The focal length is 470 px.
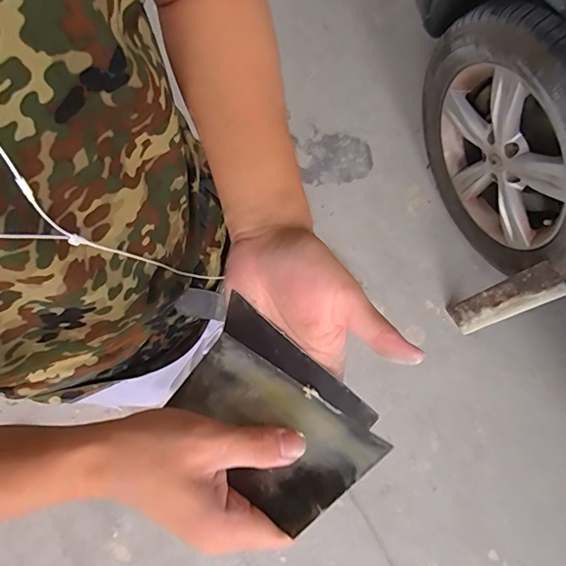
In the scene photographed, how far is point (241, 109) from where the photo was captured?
34.2 centimetres

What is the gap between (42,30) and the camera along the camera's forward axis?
21.2 cm

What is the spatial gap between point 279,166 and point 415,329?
1.105 metres

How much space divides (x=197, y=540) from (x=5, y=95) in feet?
0.806

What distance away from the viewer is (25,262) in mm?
273

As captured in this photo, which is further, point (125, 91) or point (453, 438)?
point (453, 438)

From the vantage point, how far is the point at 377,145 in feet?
4.808

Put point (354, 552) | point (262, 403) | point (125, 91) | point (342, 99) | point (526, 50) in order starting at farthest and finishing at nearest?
point (342, 99) → point (354, 552) → point (526, 50) → point (262, 403) → point (125, 91)

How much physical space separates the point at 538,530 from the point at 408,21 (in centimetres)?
150.4

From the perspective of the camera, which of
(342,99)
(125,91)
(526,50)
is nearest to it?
(125,91)

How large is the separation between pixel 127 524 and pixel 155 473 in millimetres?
1152

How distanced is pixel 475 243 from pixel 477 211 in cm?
9.3

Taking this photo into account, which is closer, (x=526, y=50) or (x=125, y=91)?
(x=125, y=91)

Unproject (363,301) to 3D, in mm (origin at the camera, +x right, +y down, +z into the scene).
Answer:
(49, 11, 286)

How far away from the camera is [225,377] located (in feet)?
1.063

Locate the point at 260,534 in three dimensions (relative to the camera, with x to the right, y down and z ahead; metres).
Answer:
(-0.012, 0.138, 0.263)

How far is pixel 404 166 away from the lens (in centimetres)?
144.2

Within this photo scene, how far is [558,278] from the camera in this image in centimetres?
104.3

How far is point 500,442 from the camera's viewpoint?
1268mm

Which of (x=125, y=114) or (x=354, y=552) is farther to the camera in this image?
(x=354, y=552)

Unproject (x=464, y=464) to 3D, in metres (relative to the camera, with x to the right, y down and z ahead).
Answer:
(0.486, 0.484, 1.272)

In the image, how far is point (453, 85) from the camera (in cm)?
114.5

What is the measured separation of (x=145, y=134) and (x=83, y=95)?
6.9 centimetres
